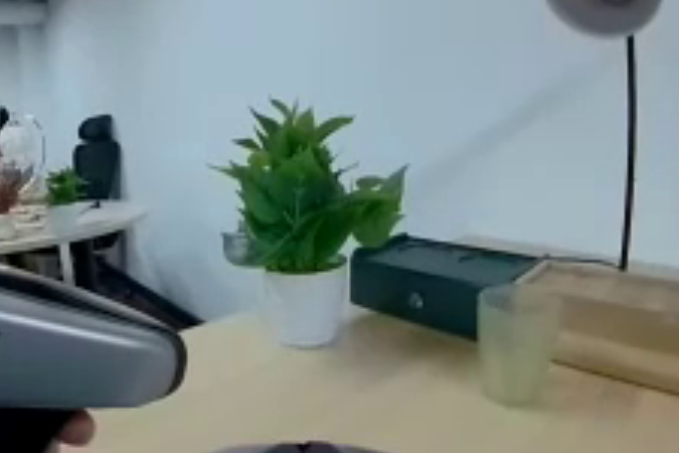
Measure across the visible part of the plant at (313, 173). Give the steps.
True size ≈ 17.4 cm
Endpoints: (291, 107), (340, 253)
Size in the image = √((340 − 291)² + (253 − 107)²) = 154 px
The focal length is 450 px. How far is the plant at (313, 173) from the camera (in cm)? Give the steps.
Depth = focal length × true size / size in the image = 450 × 17.4 / 154 = 50.8 cm
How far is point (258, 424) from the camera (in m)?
0.381
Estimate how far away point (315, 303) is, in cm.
50.4
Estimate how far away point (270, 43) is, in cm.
142.8
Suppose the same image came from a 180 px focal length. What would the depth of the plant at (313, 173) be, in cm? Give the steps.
Depth = focal length × true size / size in the image = 180 × 17.4 / 154 = 20.3 cm
